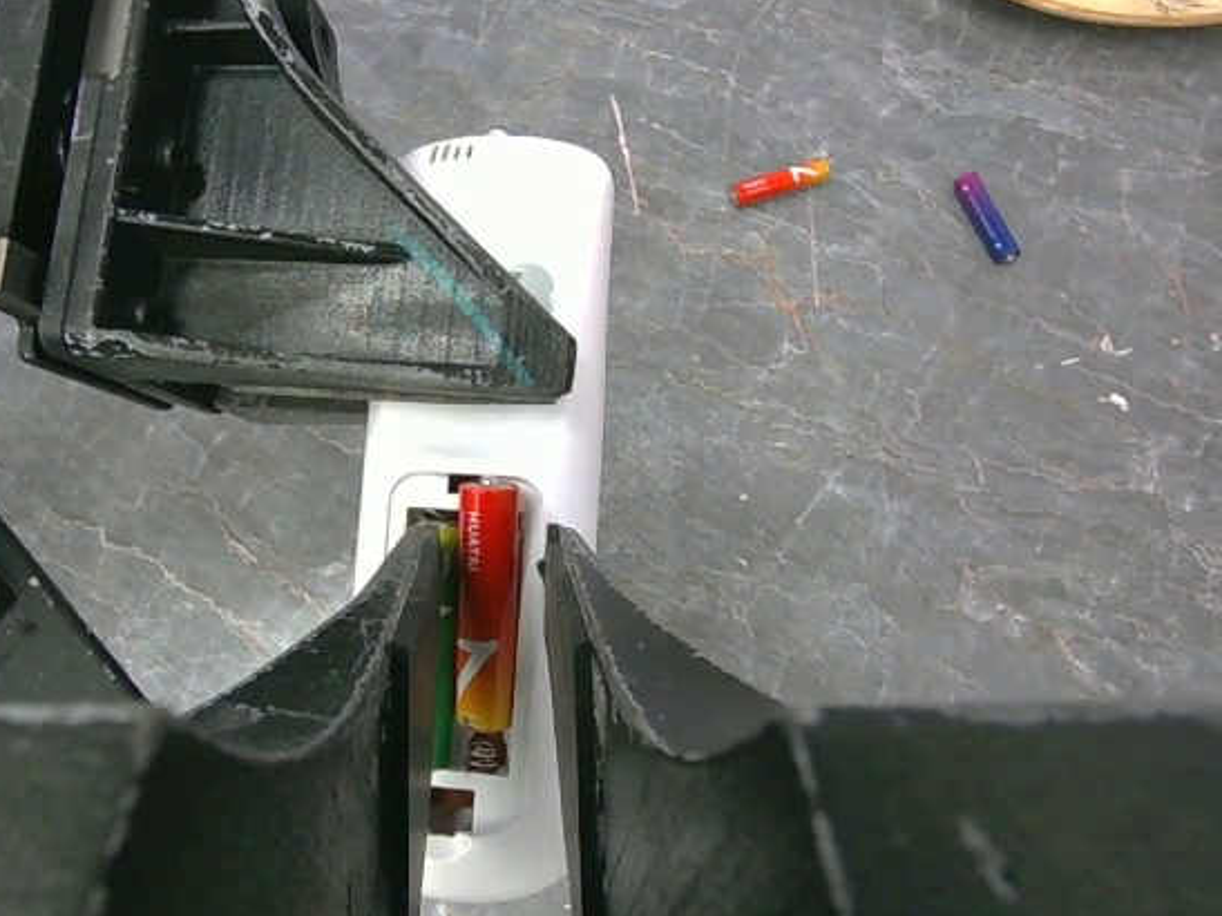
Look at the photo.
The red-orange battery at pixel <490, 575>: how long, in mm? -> 42mm.
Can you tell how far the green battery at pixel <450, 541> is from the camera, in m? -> 0.152m.
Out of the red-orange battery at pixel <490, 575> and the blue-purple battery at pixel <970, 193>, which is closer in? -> The red-orange battery.
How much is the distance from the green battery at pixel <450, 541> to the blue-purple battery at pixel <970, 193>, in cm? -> 33.2cm.
